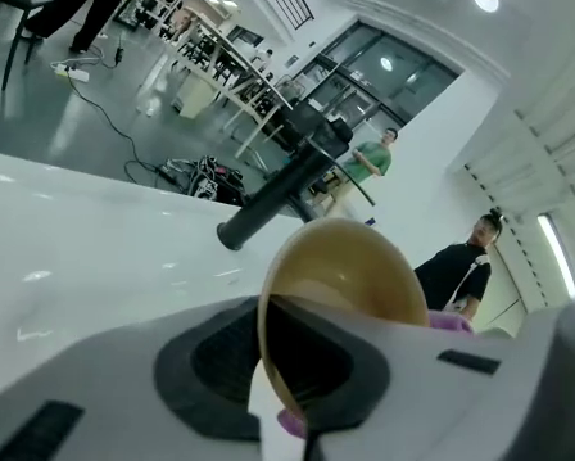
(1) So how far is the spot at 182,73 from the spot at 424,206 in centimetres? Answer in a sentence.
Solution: The distance separating the spot at 182,73 and the spot at 424,206 is roughly 451.7 centimetres.
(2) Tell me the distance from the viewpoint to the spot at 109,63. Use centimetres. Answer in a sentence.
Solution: Along the camera's viewing axis, the spot at 109,63 is 79.0 centimetres out.
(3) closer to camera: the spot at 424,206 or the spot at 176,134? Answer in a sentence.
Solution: Comparing the spot at 424,206 with the spot at 176,134, the nearer to the camera is the spot at 176,134.
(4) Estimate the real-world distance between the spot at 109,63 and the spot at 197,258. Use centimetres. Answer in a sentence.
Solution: The distance of the spot at 109,63 from the spot at 197,258 is about 194.6 centimetres.
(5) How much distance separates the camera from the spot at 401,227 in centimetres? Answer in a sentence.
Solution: The spot at 401,227 appears at a camera distance of 330.4 centimetres.
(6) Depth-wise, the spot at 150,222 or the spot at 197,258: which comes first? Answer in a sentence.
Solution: Checking the spot at 150,222 against the spot at 197,258, the one with less depth is the spot at 150,222.
